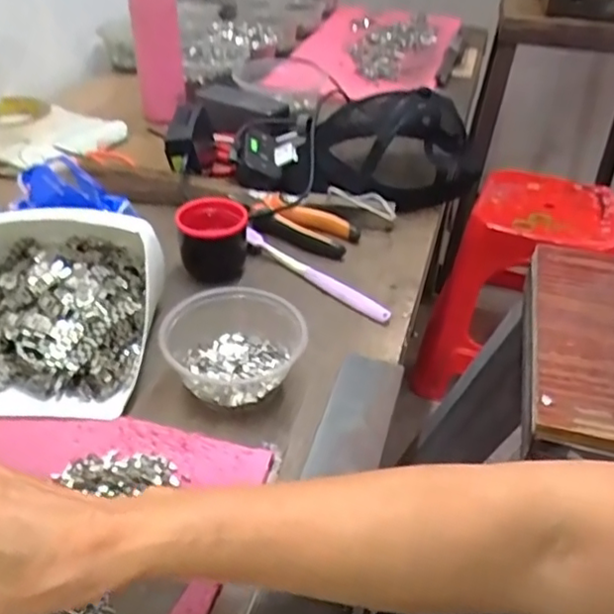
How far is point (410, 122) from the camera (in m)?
0.688
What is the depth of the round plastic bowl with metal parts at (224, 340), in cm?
48.9
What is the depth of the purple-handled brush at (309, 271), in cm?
60.8
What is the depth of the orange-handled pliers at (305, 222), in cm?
67.2
